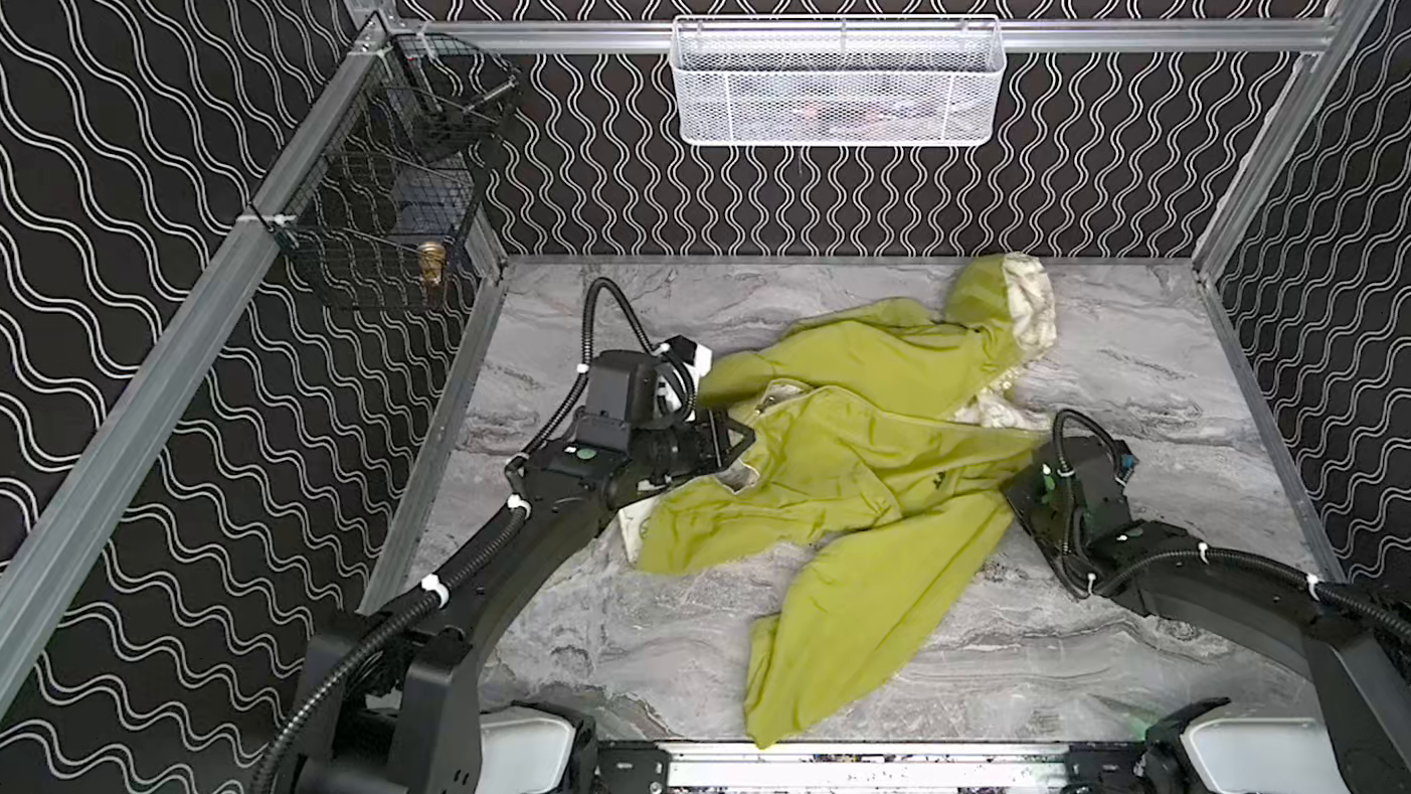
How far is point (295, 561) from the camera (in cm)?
79.7
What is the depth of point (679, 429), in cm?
75.4
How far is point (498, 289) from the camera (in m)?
1.222
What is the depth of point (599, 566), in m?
0.908
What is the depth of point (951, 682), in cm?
82.5
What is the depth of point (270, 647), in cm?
76.1
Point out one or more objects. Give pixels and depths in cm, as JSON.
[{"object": "white wire mesh basket", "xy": [927, 89], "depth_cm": 95.9}, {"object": "black wire basket", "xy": [381, 194], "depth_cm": 95.5}]
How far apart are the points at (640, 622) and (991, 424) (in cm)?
49.1
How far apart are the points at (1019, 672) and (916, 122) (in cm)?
64.9
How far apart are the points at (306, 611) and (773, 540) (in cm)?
51.5
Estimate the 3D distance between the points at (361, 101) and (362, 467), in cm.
43.5
